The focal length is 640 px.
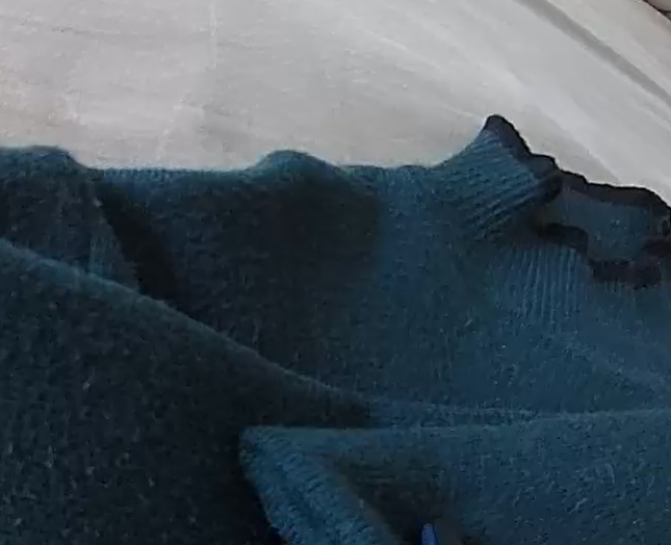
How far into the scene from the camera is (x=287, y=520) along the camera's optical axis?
9.9cm

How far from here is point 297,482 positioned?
0.101m

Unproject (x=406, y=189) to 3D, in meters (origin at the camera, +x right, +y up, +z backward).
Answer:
(0.020, 0.025, -0.186)

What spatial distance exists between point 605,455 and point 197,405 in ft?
0.339

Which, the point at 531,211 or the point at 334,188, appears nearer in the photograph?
the point at 334,188

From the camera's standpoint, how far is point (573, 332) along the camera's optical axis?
0.192m

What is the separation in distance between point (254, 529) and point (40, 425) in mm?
41

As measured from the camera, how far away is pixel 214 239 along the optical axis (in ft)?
0.441

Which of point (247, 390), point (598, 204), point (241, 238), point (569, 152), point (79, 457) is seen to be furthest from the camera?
point (569, 152)

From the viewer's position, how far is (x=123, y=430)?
91 millimetres

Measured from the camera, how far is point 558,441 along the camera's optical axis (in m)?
0.140

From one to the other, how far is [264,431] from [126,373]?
0.027 m

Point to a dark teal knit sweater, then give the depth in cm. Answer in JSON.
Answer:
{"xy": [9, 442], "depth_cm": 8.2}

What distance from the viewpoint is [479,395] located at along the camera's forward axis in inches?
6.19

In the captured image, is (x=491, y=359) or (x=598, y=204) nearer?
(x=491, y=359)

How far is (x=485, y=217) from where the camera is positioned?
197 mm

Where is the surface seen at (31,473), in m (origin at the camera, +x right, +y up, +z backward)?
(-0.045, -0.028, -0.082)

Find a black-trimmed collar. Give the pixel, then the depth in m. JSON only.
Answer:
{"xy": [601, 219], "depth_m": 0.241}

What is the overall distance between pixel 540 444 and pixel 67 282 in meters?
0.106
